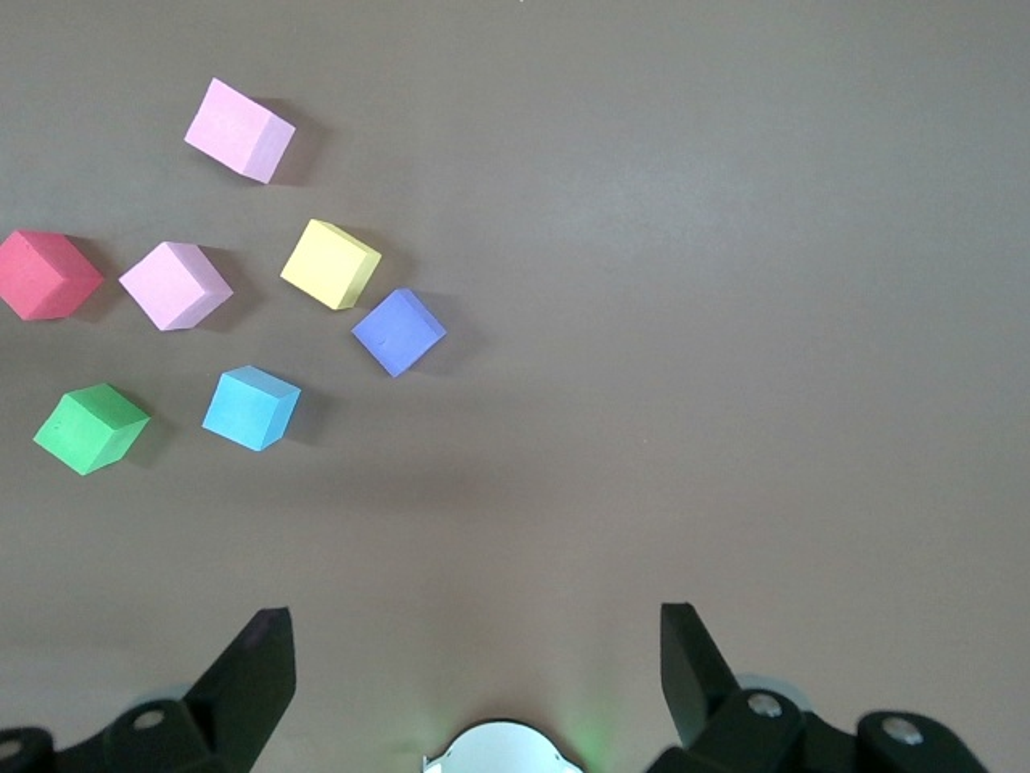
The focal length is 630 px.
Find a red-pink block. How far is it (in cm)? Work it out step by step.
Location: (49, 277)
Edge pixels: (10, 304), (72, 243)
Apparent size = sqrt((72 - 10)^2 + (304 - 243)^2) = 87 px
Physical size ≈ 8.3 cm
Distance from the camera = focal length * physical size / apparent size = 630 * 8.3 / 87 = 60.1 cm
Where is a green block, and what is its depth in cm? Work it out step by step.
Location: (90, 430)
Edge pixels: (66, 464), (116, 393)
Apparent size = sqrt((116 - 66)^2 + (464 - 393)^2) = 87 px
Physical size ≈ 8.3 cm
Distance from the camera = focal length * physical size / apparent size = 630 * 8.3 / 87 = 60.1 cm
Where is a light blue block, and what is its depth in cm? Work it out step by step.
Location: (251, 406)
Edge pixels: (215, 393), (287, 422)
Apparent size = sqrt((287 - 215)^2 + (422 - 393)^2) = 78 px
Physical size ≈ 7.3 cm
Distance from the camera = focal length * physical size / apparent size = 630 * 7.3 / 78 = 59.0 cm
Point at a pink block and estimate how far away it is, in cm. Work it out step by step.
Location: (234, 129)
Edge pixels: (222, 161), (256, 103)
Apparent size = sqrt((256 - 222)^2 + (161 - 103)^2) = 67 px
Physical size ≈ 6.1 cm
Distance from the camera = focal length * physical size / apparent size = 630 * 6.1 / 67 = 57.4 cm
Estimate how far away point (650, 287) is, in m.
0.631
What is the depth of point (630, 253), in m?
0.626
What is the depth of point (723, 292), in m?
0.630
